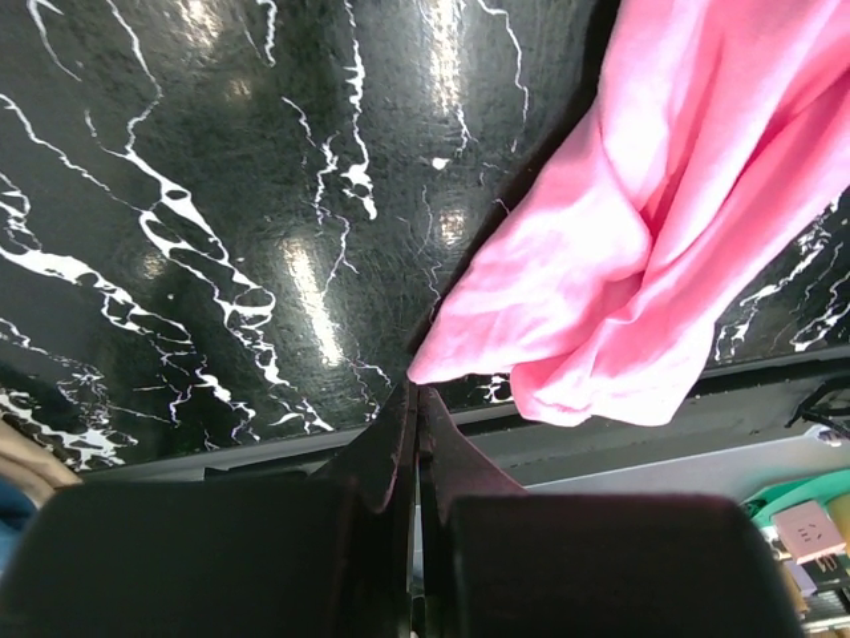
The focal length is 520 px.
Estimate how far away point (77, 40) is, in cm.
14.4
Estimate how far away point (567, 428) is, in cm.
39.8
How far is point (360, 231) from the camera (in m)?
0.215
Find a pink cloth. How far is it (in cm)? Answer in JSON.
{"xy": [709, 149], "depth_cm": 17.7}
